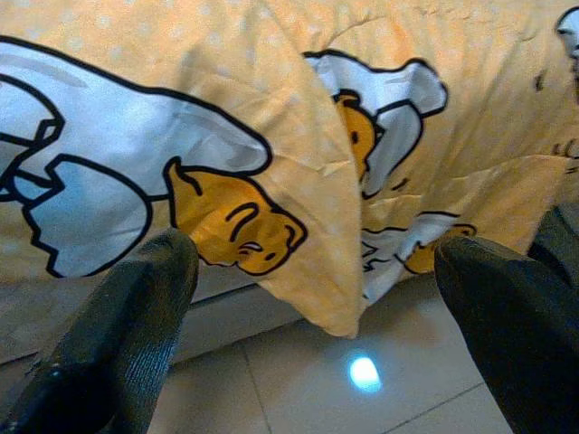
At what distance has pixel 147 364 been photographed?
0.069 meters

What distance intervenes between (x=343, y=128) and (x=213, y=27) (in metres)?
0.113

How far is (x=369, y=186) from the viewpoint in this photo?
35.1cm

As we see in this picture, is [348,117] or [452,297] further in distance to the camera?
[348,117]

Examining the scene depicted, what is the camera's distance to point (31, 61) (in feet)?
0.802

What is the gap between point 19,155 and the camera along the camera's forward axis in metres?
0.246

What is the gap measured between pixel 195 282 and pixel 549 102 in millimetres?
423

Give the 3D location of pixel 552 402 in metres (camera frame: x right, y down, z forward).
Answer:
(0.045, 0.032, 0.063)

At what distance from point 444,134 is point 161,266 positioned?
0.322 m

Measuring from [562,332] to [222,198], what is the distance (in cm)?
25.0

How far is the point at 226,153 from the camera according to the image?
26.8cm

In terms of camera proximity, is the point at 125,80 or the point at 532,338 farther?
the point at 125,80

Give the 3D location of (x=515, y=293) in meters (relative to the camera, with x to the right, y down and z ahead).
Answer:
(0.043, 0.015, 0.070)

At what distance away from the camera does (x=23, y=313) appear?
1.018 ft

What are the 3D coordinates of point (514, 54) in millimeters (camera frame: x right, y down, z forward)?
(212, -152, 343)

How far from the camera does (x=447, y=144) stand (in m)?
0.346

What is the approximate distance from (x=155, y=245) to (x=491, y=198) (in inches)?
18.62

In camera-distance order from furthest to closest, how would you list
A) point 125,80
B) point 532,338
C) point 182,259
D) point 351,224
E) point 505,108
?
point 505,108 > point 351,224 > point 125,80 > point 182,259 > point 532,338

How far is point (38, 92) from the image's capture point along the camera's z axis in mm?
245

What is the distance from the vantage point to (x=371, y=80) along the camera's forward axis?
0.982 ft

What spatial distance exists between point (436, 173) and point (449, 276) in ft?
0.985

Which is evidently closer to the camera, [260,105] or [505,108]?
[260,105]

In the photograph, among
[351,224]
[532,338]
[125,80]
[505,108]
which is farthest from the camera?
[505,108]
